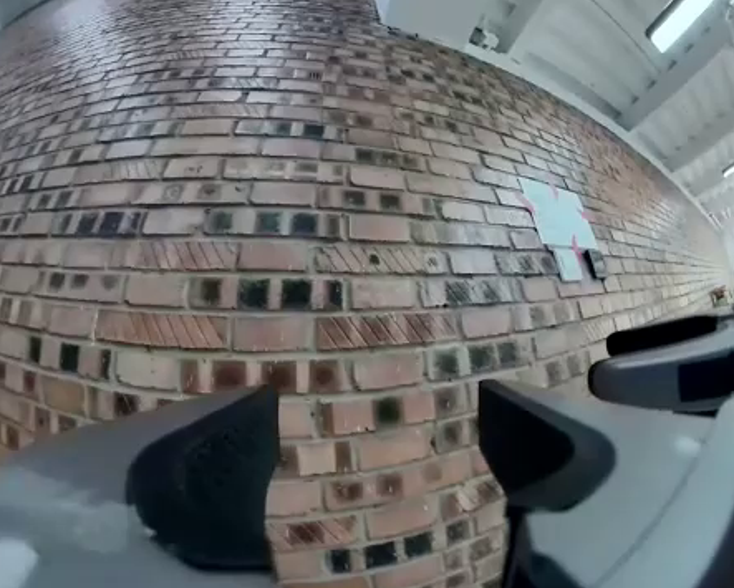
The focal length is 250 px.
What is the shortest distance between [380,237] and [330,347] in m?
0.208

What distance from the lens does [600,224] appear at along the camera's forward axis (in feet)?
2.107

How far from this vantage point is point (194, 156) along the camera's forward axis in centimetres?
40.0

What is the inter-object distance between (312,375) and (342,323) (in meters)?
0.088

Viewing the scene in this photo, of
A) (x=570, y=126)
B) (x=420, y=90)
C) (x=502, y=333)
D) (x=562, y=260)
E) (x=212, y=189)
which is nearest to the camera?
(x=212, y=189)

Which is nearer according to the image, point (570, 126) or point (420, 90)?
point (420, 90)

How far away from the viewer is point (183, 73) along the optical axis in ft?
1.459

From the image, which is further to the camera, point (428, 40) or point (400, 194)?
point (428, 40)

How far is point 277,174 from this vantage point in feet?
1.408

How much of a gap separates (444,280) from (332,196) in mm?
263

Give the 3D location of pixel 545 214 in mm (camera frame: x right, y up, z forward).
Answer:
(491, 207, 571)

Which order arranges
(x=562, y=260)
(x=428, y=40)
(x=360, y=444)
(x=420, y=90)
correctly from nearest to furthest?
(x=360, y=444) < (x=562, y=260) < (x=420, y=90) < (x=428, y=40)

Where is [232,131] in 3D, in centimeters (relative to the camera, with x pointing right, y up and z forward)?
(-29.3, 33.8, 43.2)

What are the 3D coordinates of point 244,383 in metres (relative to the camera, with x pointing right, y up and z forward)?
(-0.174, -0.130, 0.336)

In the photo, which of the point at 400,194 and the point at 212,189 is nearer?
the point at 212,189

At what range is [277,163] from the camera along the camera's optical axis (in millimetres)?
435

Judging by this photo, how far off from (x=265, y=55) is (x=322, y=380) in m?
0.869

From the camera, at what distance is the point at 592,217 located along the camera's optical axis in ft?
2.089

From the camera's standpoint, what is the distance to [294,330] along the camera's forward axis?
37.0 centimetres

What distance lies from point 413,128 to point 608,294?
2.414 ft

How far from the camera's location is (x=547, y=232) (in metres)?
0.550

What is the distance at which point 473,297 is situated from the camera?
45.1cm

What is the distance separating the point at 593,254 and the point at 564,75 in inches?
66.33
